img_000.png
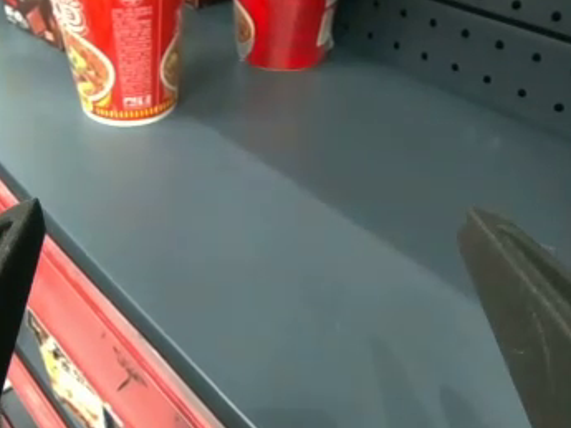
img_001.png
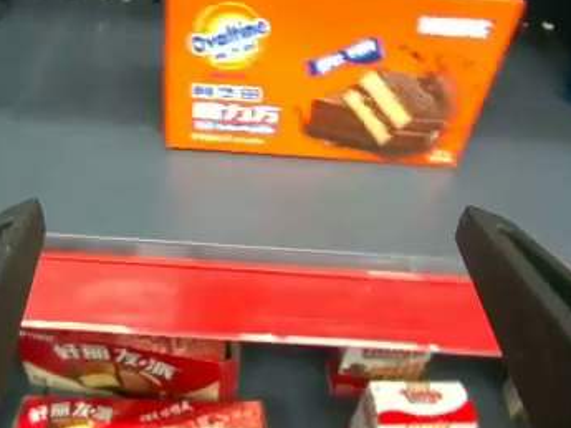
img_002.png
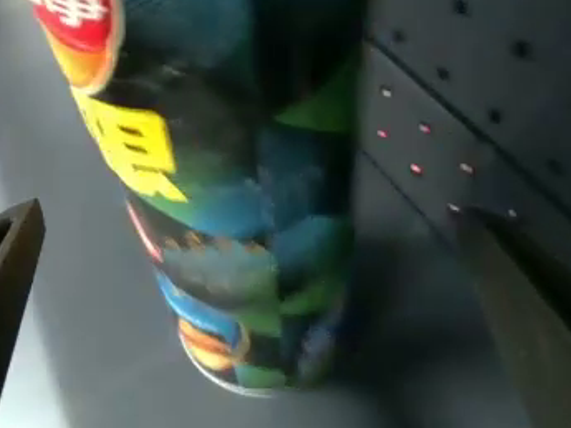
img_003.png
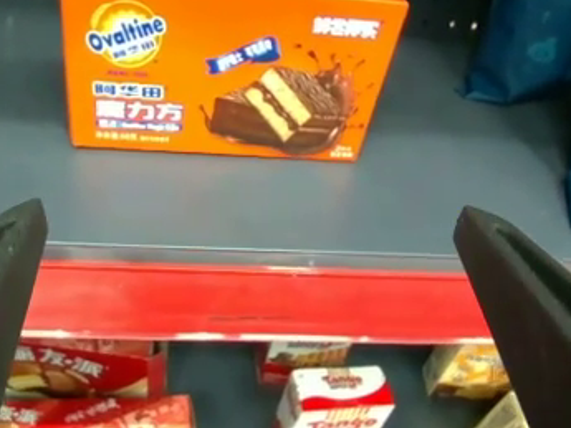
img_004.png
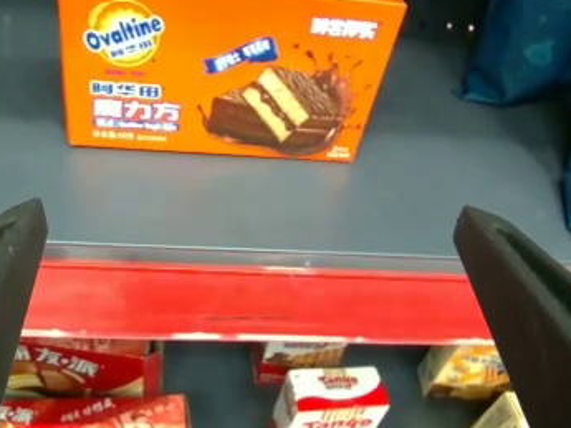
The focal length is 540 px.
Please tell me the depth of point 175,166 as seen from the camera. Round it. About 32 cm.
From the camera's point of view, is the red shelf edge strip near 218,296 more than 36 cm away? No.
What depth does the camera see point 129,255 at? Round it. About 26 cm.
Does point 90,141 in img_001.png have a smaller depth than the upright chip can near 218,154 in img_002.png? No.
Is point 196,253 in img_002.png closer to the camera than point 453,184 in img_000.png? Yes.
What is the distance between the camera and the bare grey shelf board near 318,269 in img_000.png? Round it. About 29 cm.
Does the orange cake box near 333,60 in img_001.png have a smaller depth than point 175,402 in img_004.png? Yes.
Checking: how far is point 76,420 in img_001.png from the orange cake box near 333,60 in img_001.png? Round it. About 41 cm.
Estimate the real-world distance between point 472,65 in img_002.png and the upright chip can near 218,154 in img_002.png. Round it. About 13 cm.
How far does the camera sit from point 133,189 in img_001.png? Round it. About 30 cm.
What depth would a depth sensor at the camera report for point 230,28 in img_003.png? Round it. About 28 cm.
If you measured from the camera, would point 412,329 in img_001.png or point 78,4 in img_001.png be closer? Point 412,329 in img_001.png.
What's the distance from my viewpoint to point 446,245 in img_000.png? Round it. About 31 cm.
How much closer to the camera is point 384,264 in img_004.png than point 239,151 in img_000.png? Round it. 8 cm.
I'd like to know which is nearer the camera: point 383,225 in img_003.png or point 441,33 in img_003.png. Point 383,225 in img_003.png.
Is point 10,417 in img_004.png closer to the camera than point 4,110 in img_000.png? No.
